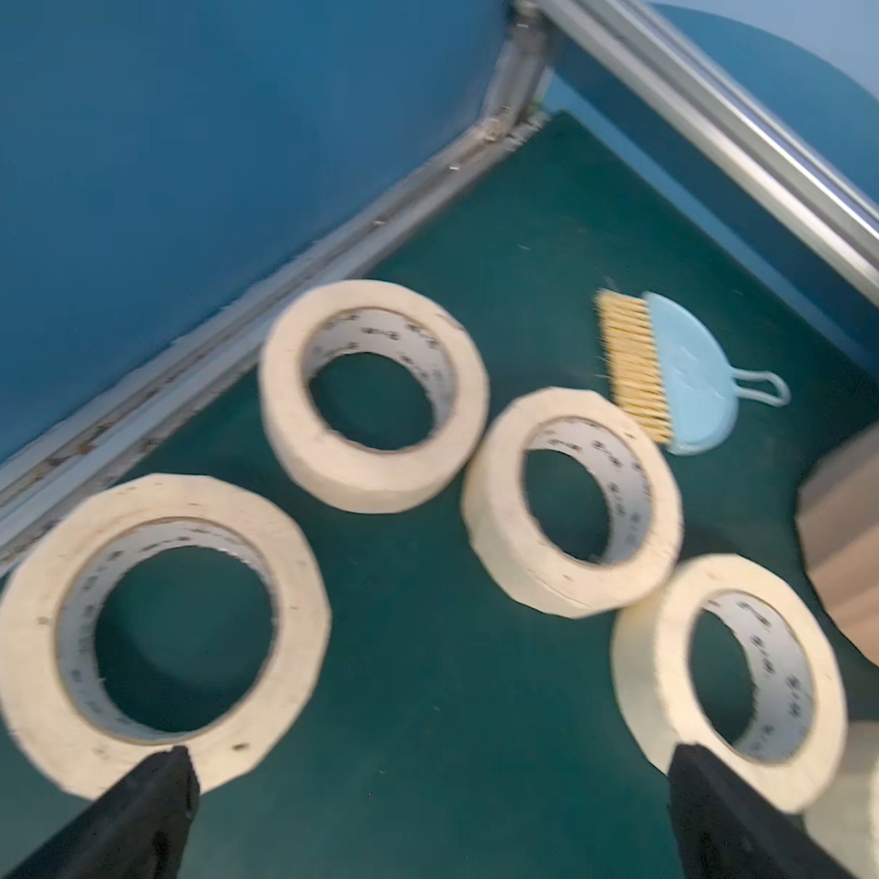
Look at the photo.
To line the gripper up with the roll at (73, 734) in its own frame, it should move 12.5 cm left and 6.8 cm down.
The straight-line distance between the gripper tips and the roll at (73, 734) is 15.0 cm.
